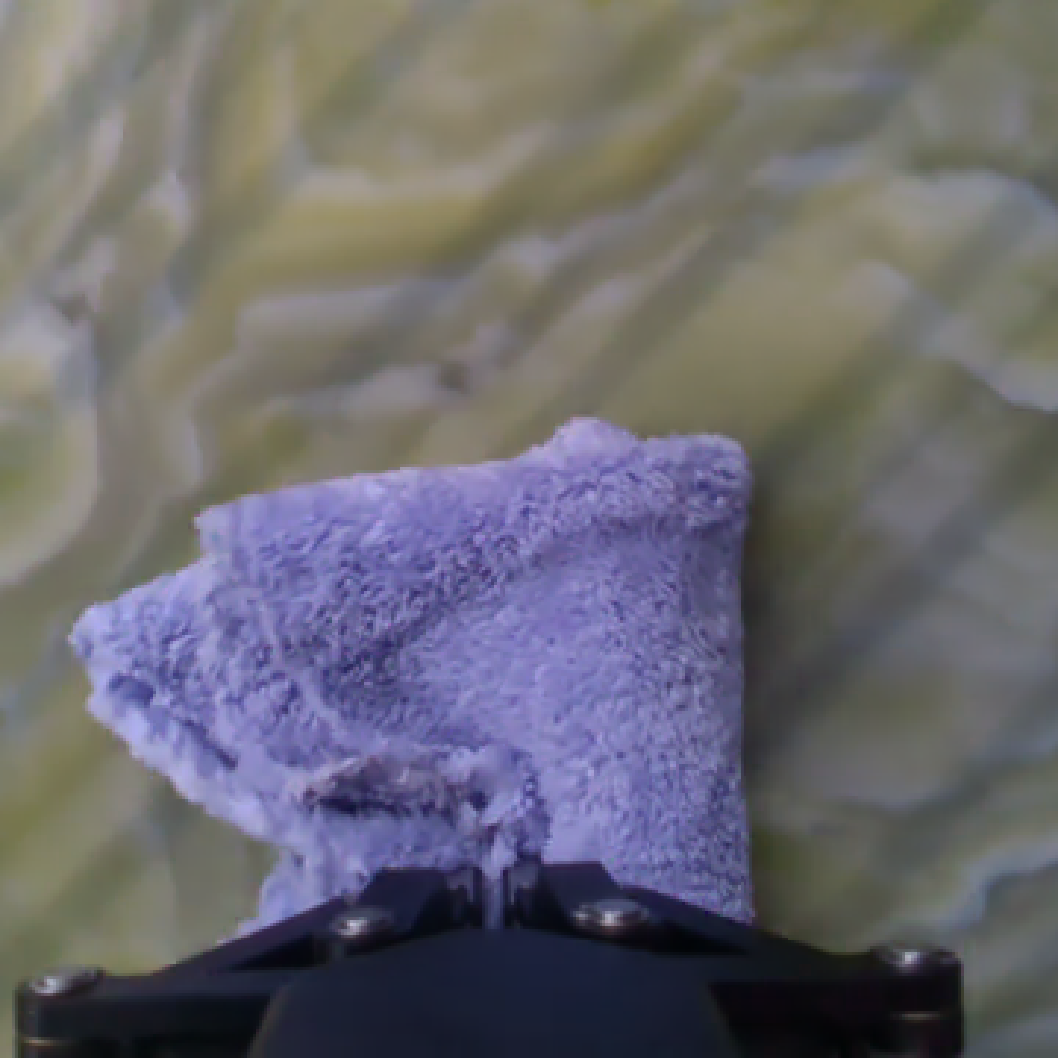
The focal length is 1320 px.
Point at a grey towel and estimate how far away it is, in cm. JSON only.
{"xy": [424, 680], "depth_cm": 23.0}
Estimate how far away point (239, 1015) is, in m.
0.111
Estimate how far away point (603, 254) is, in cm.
28.5
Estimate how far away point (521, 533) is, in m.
0.232
